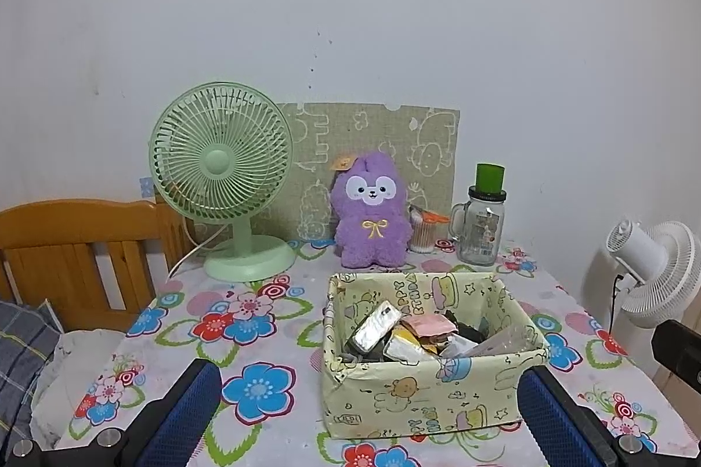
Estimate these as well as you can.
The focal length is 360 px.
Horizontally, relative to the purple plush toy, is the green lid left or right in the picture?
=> Right.
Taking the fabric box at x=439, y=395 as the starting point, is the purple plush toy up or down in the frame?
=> Up.
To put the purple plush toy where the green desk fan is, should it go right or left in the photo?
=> Left.
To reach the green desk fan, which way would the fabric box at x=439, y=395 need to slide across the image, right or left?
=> Left.
